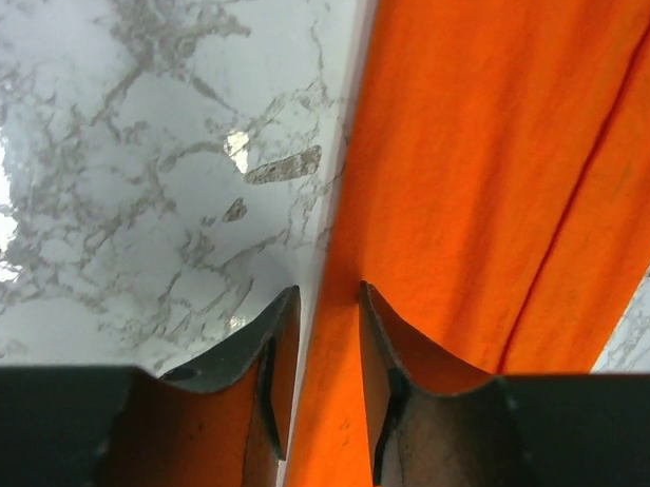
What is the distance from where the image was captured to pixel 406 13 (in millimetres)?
129

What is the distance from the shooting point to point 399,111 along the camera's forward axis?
140mm

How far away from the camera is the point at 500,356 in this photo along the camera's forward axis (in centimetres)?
22.3

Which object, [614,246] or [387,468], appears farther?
[614,246]

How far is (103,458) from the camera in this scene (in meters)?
0.030

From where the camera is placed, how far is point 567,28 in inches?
6.31

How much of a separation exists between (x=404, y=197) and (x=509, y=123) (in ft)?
0.176

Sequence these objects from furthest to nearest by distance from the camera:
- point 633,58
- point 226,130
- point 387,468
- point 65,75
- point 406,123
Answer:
point 633,58 > point 406,123 > point 226,130 > point 65,75 > point 387,468

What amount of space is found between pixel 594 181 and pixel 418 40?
13.1cm

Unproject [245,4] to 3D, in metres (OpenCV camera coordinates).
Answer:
(-0.021, -0.064, 0.110)

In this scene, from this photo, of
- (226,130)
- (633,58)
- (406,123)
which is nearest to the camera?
(226,130)

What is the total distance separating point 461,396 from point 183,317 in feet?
0.371

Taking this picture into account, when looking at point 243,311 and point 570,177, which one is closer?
point 243,311

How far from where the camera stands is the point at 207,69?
111 mm

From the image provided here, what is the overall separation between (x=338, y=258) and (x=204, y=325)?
52mm

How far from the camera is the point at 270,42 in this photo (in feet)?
0.381

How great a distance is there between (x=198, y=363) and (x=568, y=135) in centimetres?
18.2

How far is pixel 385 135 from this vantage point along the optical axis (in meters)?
0.142

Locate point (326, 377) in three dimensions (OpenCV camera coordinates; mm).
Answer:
(1, 56, 171)

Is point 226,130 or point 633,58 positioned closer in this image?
point 226,130

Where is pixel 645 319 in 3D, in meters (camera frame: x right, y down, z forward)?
(0.242, 0.058, 0.307)

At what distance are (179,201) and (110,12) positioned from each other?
0.050m

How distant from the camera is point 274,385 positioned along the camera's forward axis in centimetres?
8.3
